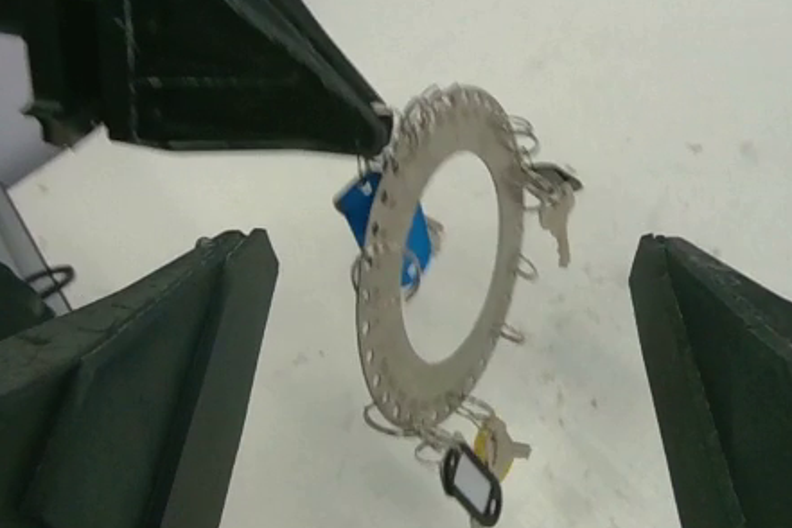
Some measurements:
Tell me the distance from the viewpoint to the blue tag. The range from the camera to the blue tag is 26.1 cm.
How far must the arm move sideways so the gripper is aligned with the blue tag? The sideways correction needed to align the end effector with the blue tag is 3.3 cm to the left.
